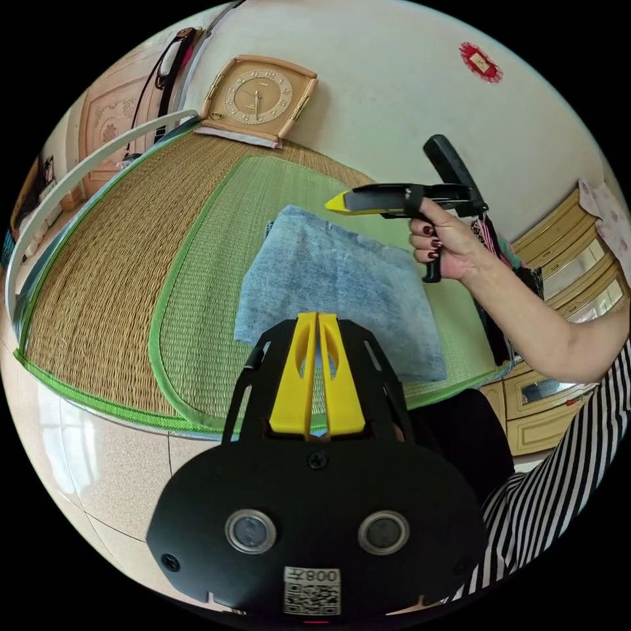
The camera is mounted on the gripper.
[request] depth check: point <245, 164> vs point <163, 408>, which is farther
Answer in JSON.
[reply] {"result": "point <245, 164>"}
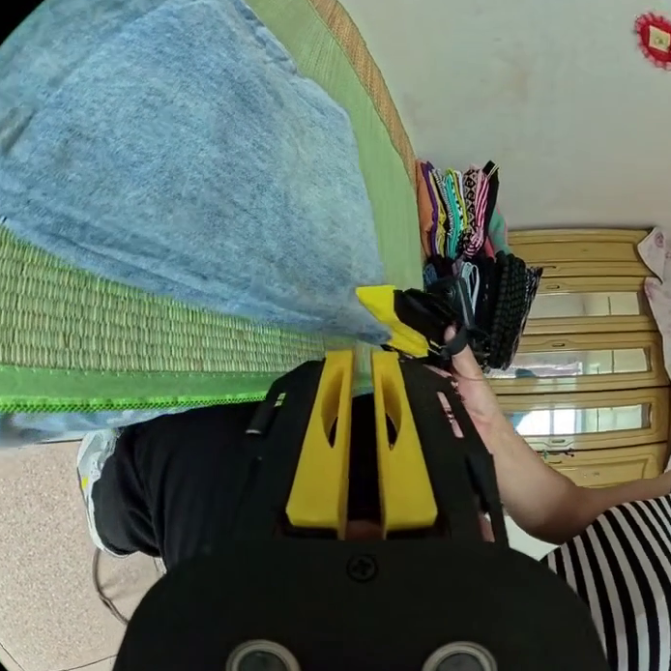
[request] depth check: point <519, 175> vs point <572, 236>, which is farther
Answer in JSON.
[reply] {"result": "point <572, 236>"}
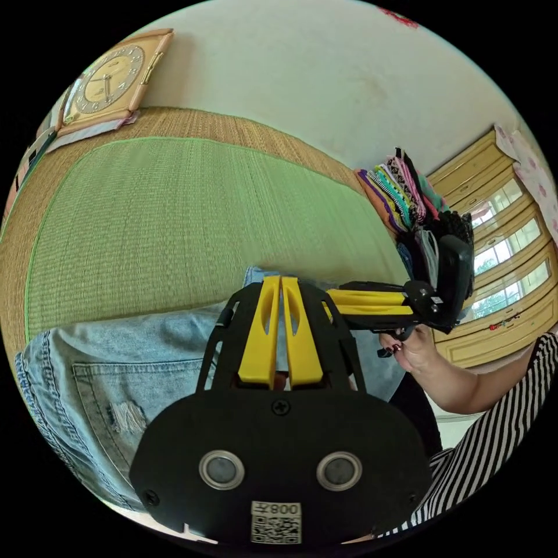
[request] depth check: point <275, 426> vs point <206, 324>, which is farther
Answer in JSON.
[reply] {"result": "point <206, 324>"}
